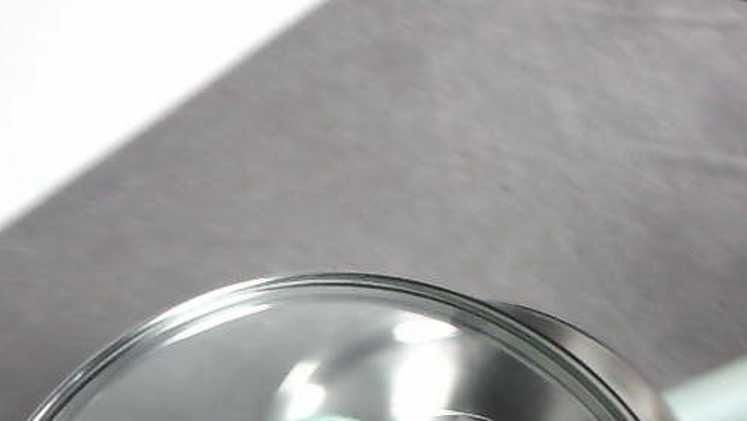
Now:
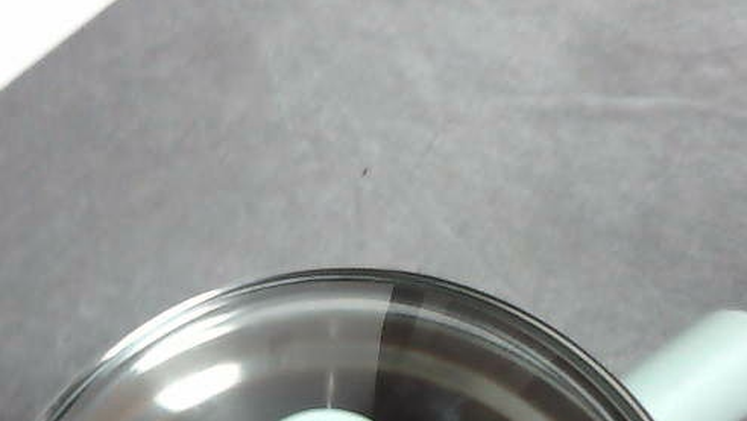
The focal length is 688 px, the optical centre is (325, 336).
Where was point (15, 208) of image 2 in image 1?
[224, 177]
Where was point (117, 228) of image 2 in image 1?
[301, 206]
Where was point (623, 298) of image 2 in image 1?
[706, 329]
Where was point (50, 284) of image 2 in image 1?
[248, 242]
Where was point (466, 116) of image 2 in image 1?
[600, 153]
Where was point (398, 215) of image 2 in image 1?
[528, 229]
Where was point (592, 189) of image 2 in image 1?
[699, 234]
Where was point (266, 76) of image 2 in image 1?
[432, 93]
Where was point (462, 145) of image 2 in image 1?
[592, 178]
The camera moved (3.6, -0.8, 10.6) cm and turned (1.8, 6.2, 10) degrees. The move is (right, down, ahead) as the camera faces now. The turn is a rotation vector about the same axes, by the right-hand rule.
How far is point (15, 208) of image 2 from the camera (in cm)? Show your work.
Same point in image 1: (224, 177)
Lens distortion: small
Without the rotation = (224, 177) rotated by (-1.8, -6.2, -10) degrees = (123, 223)
Disparity in x = 123 - 15 = 108 px
Pixels from centre = 123 - 325 = -202 px
Depth = (focal length × move right - pixels from centre × move ahead) / disparity = (688 × 3.6 - (-202) × 10.6) / 108 = (2476.8 - (-2141.2)) / 108 = 4618 / 108 = 42.8 cm
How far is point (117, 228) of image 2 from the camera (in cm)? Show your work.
Same point in image 1: (301, 206)
Lens distortion: small
Without the rotation = (301, 206) rotated by (-1.8, -6.2, -10) degrees = (206, 240)
Disparity in x = 206 - 117 = 89 px
Pixels from centre = 206 - 325 = -119 px
Depth = (focal length × move right - pixels from centre × move ahead) / disparity = (688 × 3.6 - (-119) × 10.6) / 89 = (2476.8 - (-1261.4)) / 89 = 3738.2 / 89 = 42.0 cm
